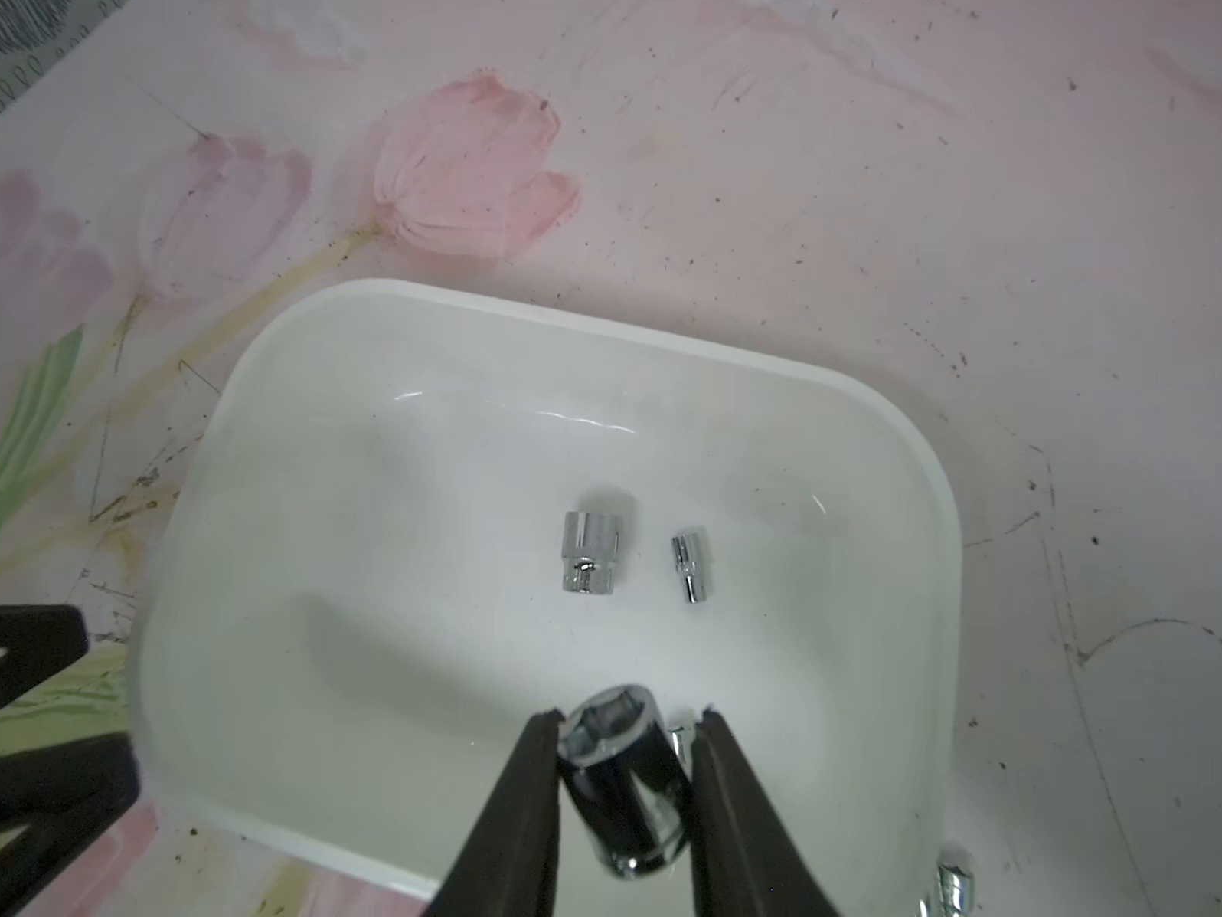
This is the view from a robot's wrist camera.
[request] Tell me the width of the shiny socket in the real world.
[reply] 18 millimeters
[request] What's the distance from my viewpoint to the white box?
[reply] 179 millimeters
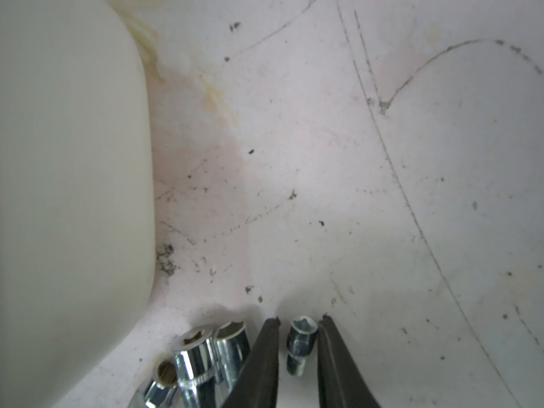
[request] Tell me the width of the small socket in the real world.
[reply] 11 millimeters
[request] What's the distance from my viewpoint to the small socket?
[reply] 93 millimeters
